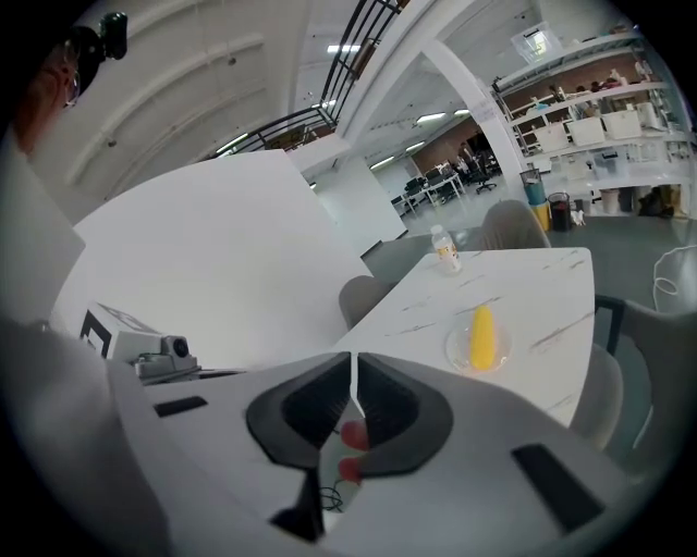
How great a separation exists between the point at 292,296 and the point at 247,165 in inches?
45.15

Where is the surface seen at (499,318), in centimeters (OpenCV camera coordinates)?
(36.1, 10.7, 31.5)

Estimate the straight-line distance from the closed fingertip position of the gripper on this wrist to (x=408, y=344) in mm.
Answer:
409

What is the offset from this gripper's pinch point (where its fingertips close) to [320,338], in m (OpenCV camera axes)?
(-0.224, 0.425, 1.054)

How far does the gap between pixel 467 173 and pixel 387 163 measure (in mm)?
2594

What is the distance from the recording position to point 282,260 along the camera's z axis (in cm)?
111.1

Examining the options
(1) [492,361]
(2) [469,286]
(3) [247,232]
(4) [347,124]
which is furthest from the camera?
(4) [347,124]

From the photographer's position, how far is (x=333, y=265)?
1.324 meters

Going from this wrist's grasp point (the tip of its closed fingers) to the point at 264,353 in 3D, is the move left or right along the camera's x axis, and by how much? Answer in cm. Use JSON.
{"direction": "left", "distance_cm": 56.5}

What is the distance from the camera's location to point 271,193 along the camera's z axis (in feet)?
3.772

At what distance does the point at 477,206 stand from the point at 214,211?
4.664m

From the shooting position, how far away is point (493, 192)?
314.3 cm

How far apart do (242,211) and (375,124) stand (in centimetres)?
378.4

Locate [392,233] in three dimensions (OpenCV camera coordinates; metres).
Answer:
(1.189, -1.209, 4.645)

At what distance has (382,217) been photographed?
4498 mm

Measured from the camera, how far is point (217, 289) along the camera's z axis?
863mm

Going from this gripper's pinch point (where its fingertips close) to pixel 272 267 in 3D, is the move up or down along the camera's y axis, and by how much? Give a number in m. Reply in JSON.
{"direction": "up", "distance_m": 0.105}

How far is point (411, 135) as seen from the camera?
3855 mm

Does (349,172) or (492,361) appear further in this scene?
(349,172)

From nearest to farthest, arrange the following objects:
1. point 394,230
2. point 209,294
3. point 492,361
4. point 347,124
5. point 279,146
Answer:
point 492,361
point 209,294
point 347,124
point 279,146
point 394,230

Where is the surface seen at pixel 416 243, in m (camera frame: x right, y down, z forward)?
(1.384, -0.676, 3.350)

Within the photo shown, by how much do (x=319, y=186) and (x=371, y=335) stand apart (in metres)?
4.190

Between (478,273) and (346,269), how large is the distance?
1.030 m

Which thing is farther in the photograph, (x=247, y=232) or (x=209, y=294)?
(x=247, y=232)

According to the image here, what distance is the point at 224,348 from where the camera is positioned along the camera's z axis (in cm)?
82.5

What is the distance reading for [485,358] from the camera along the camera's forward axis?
0.822 feet

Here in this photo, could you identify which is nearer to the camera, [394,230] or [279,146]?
[279,146]
